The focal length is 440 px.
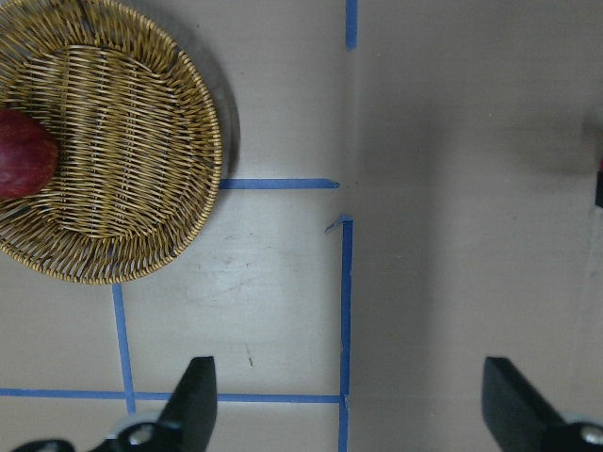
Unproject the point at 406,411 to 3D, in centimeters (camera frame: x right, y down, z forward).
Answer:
(11.0, 20.3, 47.4)

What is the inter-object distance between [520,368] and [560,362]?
0.041m

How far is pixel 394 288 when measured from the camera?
44.2 cm

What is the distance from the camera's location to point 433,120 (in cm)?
40.2

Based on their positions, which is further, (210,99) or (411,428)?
(411,428)

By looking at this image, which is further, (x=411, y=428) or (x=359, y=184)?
(x=411, y=428)

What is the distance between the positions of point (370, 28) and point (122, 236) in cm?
30.5

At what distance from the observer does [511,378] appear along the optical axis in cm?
12.8

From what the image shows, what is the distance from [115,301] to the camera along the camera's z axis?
1.490 ft

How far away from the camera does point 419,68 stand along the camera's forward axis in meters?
0.392

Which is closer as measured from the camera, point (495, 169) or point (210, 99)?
point (210, 99)

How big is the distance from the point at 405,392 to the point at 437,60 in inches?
13.26

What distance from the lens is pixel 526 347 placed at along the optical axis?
1.485 feet

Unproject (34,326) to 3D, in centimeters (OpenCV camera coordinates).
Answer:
(-29.0, 10.8, 46.4)

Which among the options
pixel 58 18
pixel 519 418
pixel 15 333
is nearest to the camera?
pixel 519 418

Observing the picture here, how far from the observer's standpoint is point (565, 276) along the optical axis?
1.421 ft

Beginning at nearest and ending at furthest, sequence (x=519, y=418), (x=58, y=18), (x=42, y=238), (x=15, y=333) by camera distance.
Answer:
1. (x=519, y=418)
2. (x=58, y=18)
3. (x=42, y=238)
4. (x=15, y=333)

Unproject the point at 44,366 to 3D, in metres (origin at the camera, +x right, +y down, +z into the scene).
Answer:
(-0.286, 0.156, 0.476)

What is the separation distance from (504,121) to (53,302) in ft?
1.592

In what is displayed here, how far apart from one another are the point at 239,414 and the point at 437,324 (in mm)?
237

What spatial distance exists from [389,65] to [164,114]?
0.210 m

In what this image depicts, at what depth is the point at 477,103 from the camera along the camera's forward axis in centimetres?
39.7

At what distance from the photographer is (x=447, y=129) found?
0.403 meters
